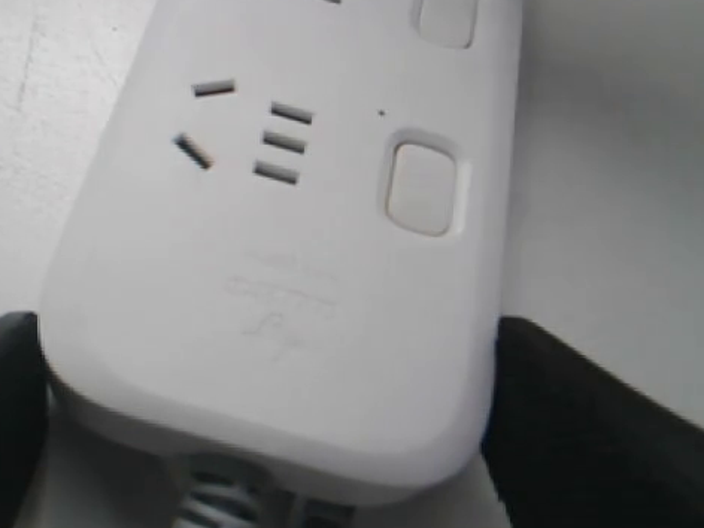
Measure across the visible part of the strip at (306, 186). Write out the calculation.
Physical span ≈ 6.4 cm
Edges: (91, 168), (506, 203)
Apparent span = sqrt((506 - 91)^2 + (203 - 168)^2) = 416 px
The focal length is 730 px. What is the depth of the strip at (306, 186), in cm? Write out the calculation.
Depth = focal length * physical span / apparent span = 730 * 6.4 / 416 = 11.2 cm
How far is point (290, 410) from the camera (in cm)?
9.5
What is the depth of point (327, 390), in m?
0.097
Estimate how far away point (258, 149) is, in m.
0.111
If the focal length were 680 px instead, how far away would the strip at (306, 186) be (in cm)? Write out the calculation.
Depth = focal length * physical span / apparent span = 680 * 6.4 / 416 = 10.5 cm
